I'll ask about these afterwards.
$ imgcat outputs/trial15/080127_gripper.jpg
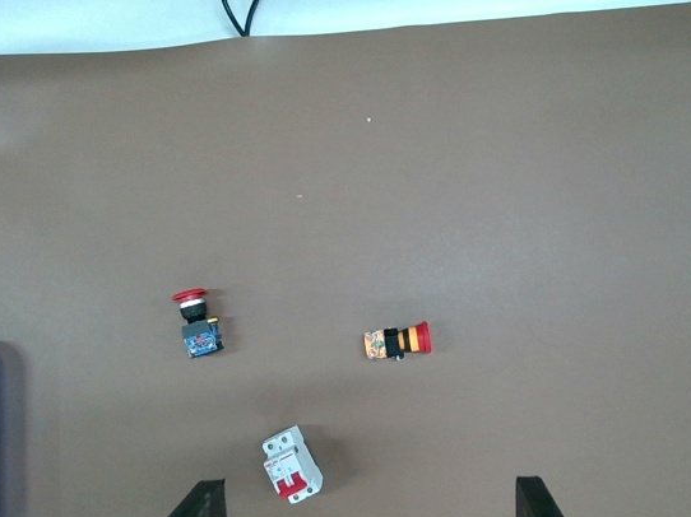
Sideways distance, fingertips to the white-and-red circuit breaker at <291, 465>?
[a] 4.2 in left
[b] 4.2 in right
a
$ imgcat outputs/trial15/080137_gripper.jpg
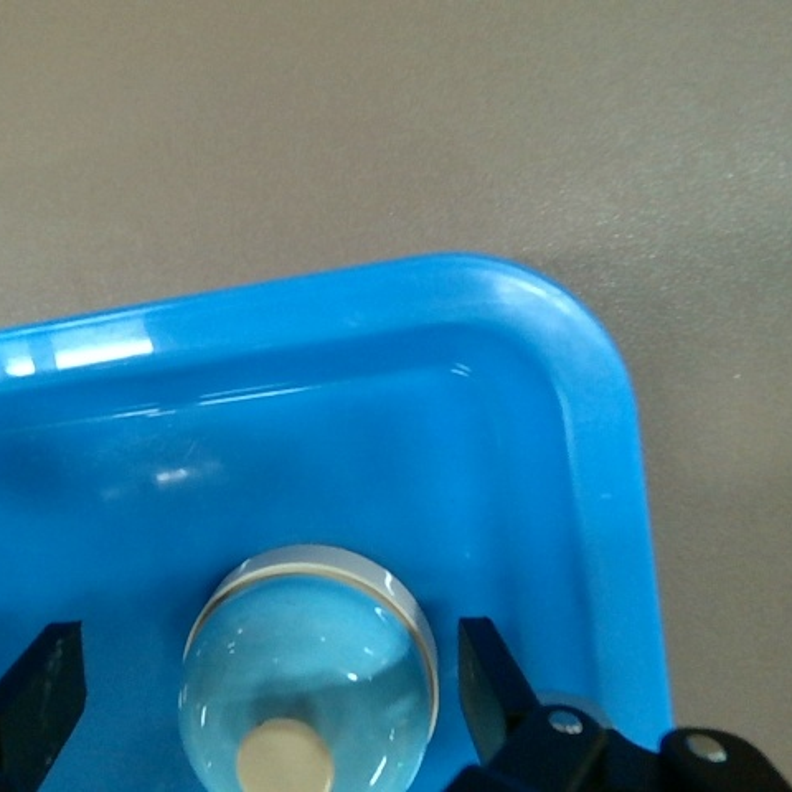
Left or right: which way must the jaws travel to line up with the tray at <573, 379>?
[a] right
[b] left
a
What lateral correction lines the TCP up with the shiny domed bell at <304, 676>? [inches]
0.4 in right
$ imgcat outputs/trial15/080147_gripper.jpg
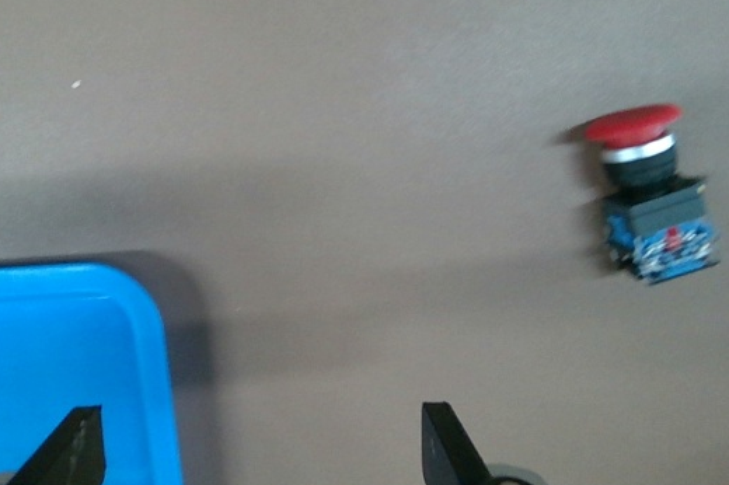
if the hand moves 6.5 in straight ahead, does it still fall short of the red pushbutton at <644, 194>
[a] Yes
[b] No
b
